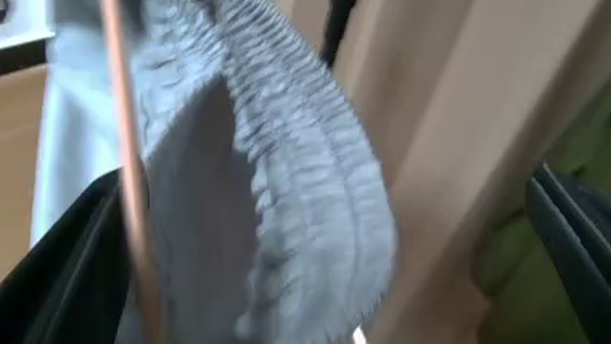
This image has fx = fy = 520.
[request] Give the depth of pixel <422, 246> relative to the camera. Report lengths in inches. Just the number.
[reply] 33.9
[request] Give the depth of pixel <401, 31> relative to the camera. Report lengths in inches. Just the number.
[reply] 31.3
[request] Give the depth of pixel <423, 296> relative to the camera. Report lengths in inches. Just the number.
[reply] 35.7
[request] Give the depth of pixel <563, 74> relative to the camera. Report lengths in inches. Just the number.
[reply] 23.2
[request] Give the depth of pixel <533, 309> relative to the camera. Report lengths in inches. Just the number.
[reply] 26.0
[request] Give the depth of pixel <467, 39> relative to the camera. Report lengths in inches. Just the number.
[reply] 29.1
